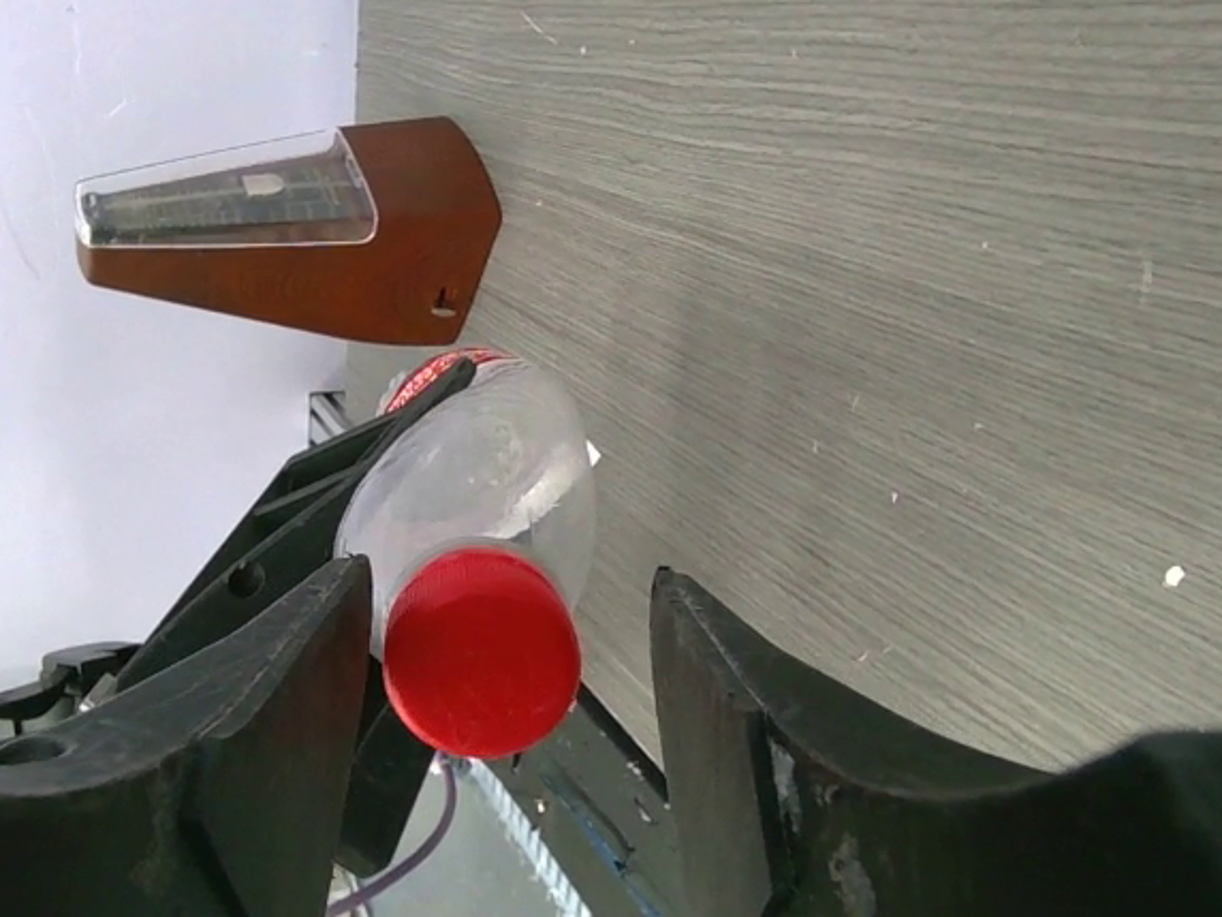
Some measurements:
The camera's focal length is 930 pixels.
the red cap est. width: 3.0 centimetres
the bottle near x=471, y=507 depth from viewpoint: 19.3 centimetres
